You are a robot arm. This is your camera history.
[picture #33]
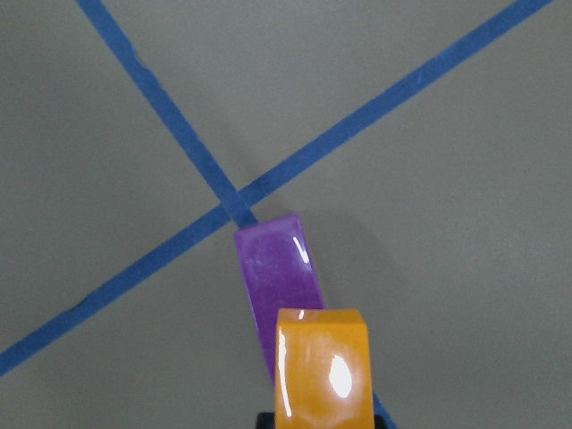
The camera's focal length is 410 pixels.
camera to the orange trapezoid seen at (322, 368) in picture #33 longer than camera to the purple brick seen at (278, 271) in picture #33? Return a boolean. false
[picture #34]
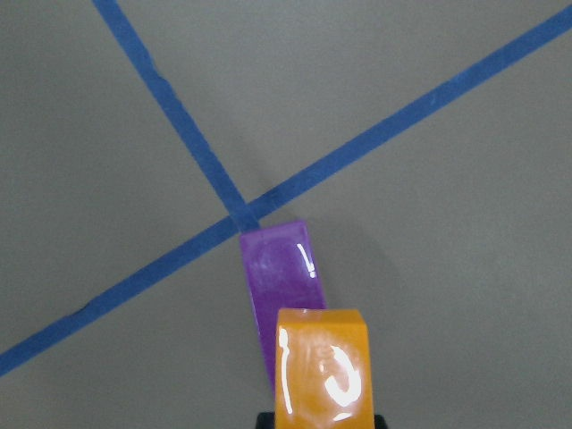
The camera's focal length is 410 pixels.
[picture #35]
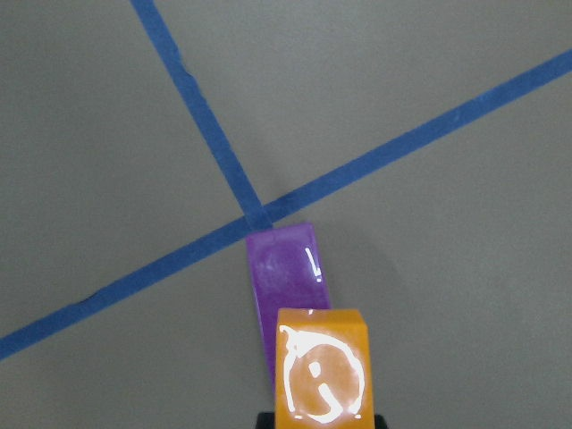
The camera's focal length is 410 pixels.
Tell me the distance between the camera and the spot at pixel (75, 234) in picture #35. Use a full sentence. The spot at pixel (75, 234) in picture #35 is at a depth of 207mm.
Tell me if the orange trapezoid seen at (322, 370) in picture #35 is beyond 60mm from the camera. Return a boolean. true
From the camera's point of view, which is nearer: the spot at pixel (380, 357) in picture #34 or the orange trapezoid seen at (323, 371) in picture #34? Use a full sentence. For the spot at pixel (380, 357) in picture #34 versus the orange trapezoid seen at (323, 371) in picture #34, closer to the camera is the orange trapezoid seen at (323, 371) in picture #34.
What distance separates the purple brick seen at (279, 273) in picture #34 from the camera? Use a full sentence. In camera coordinates, the purple brick seen at (279, 273) in picture #34 has a depth of 177mm.
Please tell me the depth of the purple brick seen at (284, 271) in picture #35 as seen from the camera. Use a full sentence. In camera coordinates, the purple brick seen at (284, 271) in picture #35 has a depth of 177mm.
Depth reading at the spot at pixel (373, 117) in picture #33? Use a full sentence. The distance from the camera to the spot at pixel (373, 117) in picture #33 is 202mm.
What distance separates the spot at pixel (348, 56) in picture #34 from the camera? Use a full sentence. The scene depth at the spot at pixel (348, 56) in picture #34 is 201mm.
